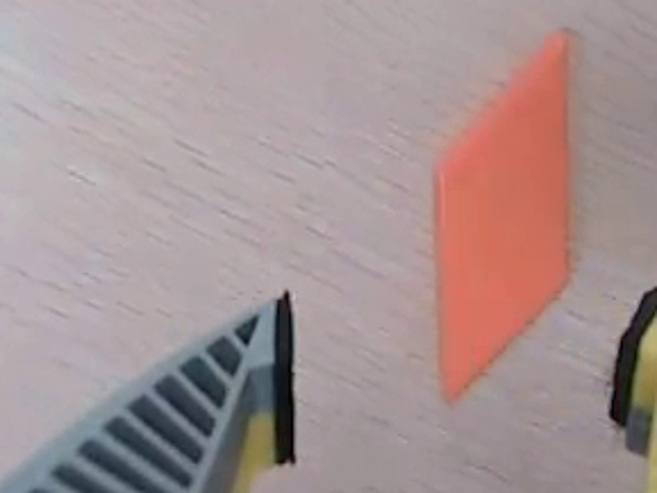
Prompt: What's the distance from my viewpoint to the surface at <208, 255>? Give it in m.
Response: 0.20 meters

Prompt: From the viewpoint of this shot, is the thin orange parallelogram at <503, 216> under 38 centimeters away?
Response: Yep

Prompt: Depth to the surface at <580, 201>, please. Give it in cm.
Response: 20 centimeters

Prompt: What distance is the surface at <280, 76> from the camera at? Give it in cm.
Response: 19 centimeters

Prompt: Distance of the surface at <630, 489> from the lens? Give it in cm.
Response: 22 centimeters

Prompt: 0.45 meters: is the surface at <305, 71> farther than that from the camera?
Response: Nope

